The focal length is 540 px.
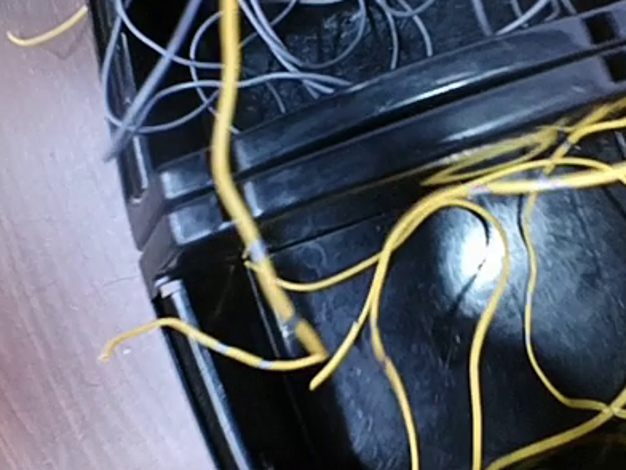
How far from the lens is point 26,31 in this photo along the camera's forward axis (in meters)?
0.23

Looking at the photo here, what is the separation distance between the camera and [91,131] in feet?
0.72

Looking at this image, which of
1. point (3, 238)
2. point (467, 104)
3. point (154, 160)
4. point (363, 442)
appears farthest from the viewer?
point (3, 238)

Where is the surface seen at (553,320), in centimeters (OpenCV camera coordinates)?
(8.1, 3.0, 17.0)

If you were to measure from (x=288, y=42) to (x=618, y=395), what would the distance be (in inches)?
6.98

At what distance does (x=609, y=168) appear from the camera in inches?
6.23

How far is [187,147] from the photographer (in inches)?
6.62

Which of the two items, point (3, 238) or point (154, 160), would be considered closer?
point (154, 160)

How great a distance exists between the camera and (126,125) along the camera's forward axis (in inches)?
6.32

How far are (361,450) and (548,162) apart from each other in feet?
0.39

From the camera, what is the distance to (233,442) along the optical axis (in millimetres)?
154

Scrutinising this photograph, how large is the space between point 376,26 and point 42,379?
20.8cm

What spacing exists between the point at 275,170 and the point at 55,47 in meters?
0.17

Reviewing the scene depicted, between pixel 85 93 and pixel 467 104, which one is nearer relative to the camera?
pixel 467 104

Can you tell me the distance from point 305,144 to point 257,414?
0.10 m

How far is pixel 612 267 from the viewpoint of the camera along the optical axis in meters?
0.17

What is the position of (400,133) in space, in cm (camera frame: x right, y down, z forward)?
(1.8, -2.1, 10.9)

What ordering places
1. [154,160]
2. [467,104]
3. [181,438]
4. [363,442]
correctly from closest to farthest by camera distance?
1. [467,104]
2. [154,160]
3. [363,442]
4. [181,438]

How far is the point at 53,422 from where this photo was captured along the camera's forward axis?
0.731ft

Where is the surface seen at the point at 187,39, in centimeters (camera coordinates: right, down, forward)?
(-4.4, -6.5, 17.2)

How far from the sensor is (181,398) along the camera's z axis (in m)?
0.21

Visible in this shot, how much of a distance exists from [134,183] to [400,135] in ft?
0.29
